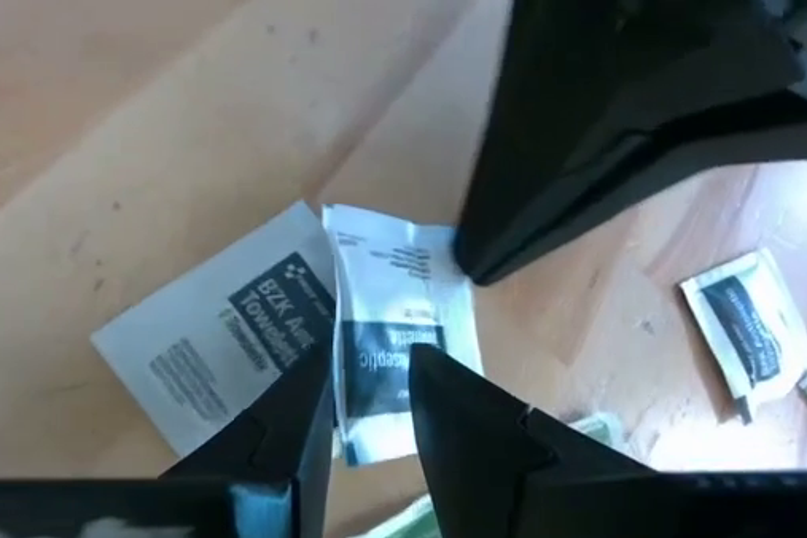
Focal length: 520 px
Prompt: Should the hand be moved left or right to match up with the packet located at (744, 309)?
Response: right

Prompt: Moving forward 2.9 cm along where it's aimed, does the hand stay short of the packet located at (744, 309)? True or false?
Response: true

